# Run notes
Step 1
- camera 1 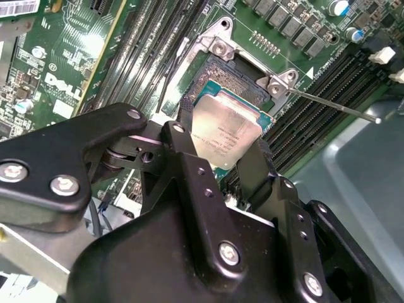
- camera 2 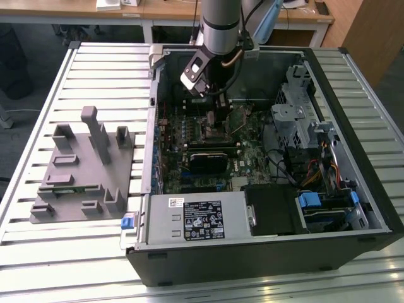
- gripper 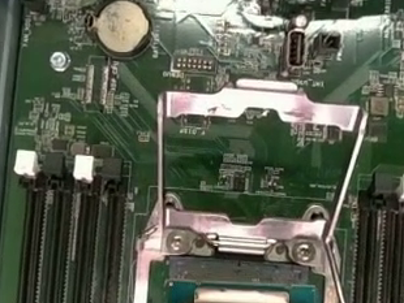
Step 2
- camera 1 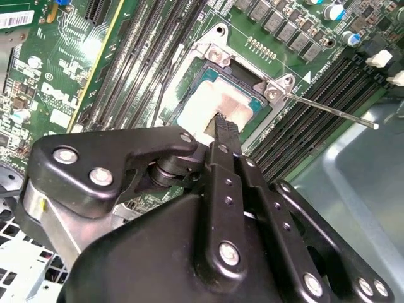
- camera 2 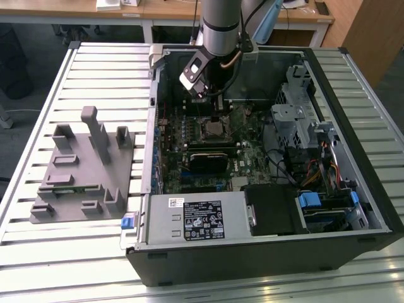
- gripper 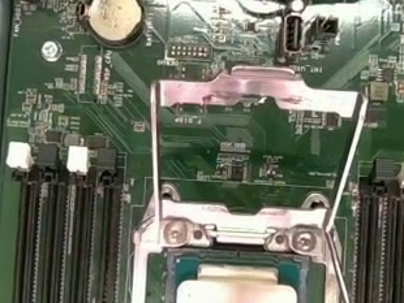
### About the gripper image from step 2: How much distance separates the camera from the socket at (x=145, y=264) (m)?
~0.190 m

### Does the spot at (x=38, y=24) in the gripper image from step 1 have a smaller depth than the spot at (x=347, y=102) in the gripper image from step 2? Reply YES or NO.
NO

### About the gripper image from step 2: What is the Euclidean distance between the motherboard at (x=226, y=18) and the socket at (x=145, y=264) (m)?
~0.096 m

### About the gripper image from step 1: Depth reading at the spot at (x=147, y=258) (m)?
~0.194 m

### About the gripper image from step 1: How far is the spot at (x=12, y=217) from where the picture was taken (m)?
~0.194 m

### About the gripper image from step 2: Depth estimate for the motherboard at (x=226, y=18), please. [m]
~0.194 m

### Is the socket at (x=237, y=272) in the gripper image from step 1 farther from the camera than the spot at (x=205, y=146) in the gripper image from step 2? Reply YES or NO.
NO

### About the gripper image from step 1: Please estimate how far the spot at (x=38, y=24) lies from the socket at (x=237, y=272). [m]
~0.121 m

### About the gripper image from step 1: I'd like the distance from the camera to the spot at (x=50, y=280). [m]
~0.193 m

